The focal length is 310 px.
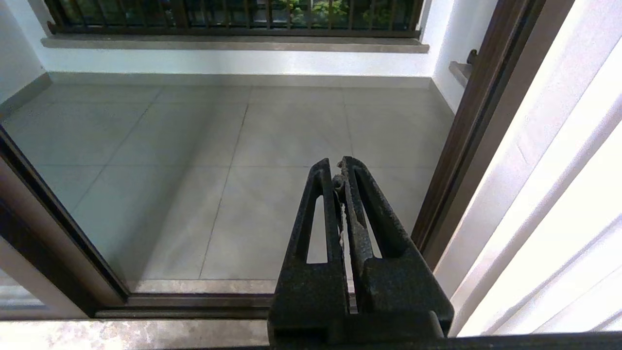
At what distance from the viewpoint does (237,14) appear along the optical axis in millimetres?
1973

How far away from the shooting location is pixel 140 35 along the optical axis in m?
2.009

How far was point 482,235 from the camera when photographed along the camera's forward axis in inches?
26.00

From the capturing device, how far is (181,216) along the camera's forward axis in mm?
1220

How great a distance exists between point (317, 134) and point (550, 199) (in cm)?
110.8

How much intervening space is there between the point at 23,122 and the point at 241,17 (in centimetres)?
133.7

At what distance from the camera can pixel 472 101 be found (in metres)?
0.566

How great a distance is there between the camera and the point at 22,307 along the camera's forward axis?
3.385 feet

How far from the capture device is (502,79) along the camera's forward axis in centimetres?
49.1

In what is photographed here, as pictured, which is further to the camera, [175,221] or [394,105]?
[394,105]

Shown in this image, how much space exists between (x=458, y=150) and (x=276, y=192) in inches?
31.47

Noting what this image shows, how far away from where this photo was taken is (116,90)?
1799mm

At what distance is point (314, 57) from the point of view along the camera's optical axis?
1.915 meters

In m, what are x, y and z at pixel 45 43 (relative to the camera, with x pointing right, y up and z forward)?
(-1.668, 0.829, 1.919)

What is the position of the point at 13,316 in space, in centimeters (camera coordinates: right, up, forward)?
(-103.4, -48.0, 106.5)

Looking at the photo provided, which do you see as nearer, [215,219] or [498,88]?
[498,88]

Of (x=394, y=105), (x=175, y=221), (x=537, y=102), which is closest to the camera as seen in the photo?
(x=537, y=102)

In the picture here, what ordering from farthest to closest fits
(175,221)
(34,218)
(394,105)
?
1. (394,105)
2. (175,221)
3. (34,218)

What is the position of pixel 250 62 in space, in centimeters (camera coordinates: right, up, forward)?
(-39.8, 71.1, 194.3)

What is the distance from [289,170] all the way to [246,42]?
103.7 cm

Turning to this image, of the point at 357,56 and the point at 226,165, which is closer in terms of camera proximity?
the point at 226,165

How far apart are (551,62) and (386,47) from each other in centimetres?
163.1

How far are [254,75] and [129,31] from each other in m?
0.916
